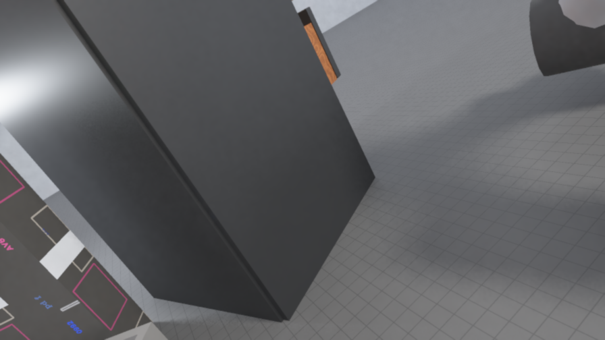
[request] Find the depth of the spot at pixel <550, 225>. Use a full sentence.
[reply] The spot at pixel <550, 225> is at a depth of 32 cm.
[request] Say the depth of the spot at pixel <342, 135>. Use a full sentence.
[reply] The range from the camera to the spot at pixel <342, 135> is 50 cm.
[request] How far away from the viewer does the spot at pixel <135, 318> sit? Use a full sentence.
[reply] The image puts the spot at pixel <135, 318> at a depth of 47 cm.
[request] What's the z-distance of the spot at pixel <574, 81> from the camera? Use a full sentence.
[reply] The z-distance from the camera to the spot at pixel <574, 81> is 51 cm.
